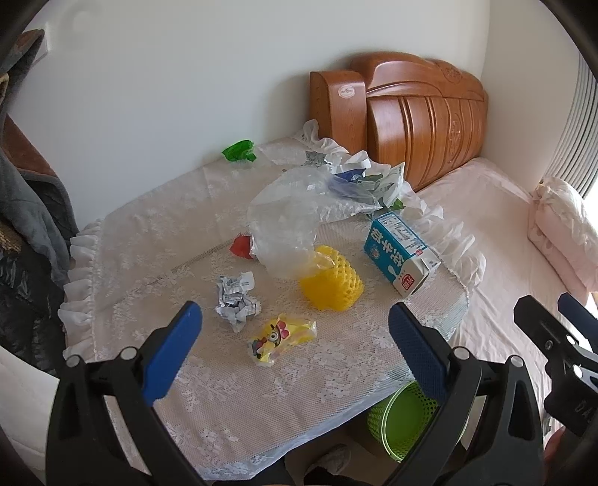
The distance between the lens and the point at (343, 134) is 55.7cm.
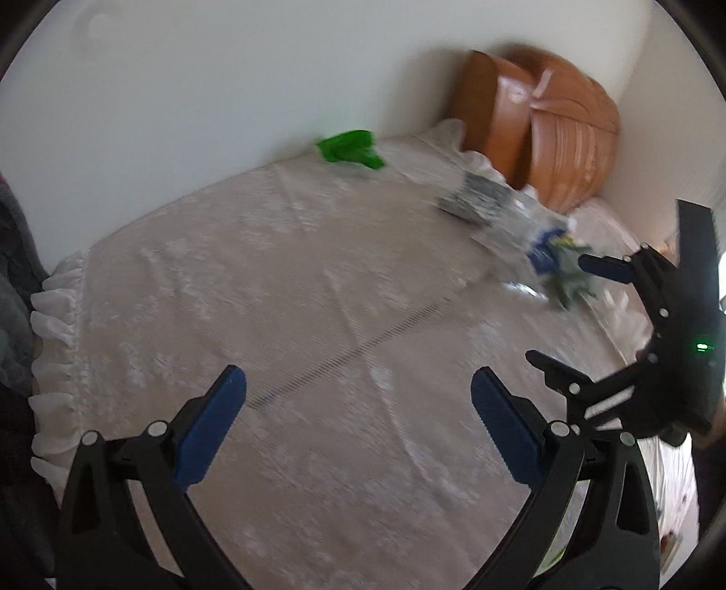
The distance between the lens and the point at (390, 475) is 17.3cm.
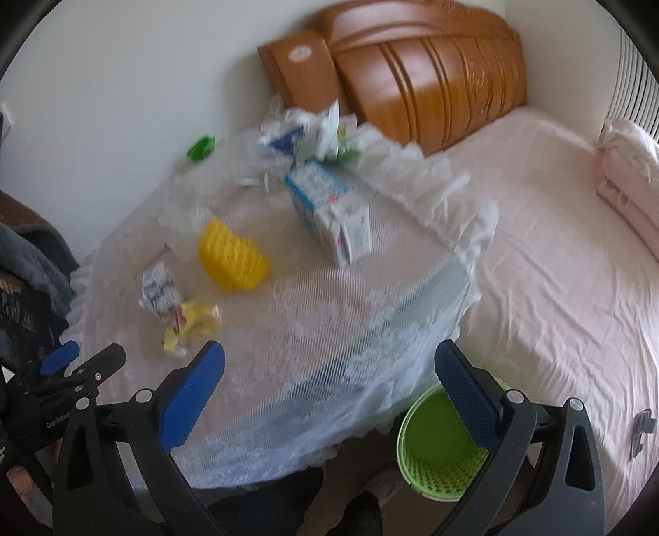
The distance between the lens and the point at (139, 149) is 42.8cm.
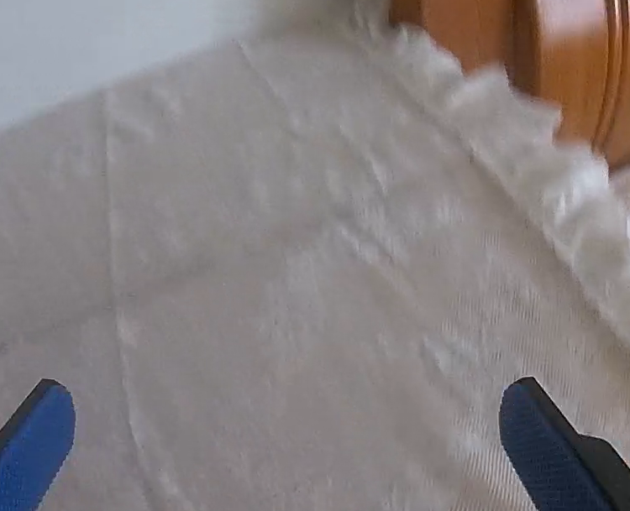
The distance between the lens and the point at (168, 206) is 38.2cm.
